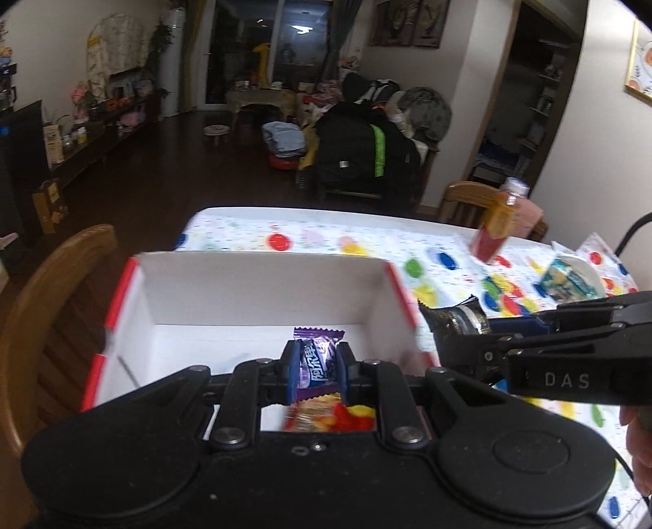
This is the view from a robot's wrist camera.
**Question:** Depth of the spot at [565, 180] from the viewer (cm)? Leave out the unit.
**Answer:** 93.9

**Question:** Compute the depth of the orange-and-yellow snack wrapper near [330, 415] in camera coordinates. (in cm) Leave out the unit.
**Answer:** 24.6

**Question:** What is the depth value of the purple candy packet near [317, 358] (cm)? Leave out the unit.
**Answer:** 13.9

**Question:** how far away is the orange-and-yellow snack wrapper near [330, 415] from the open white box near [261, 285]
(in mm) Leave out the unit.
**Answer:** 155

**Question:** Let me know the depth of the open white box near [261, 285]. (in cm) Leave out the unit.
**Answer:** 32.6

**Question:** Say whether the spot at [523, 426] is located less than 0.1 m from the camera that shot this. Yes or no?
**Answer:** yes

